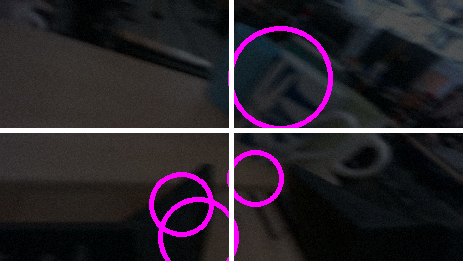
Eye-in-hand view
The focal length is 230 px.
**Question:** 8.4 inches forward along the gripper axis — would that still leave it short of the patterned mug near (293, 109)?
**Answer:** no

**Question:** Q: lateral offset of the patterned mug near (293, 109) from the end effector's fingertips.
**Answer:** 1.9 inches right

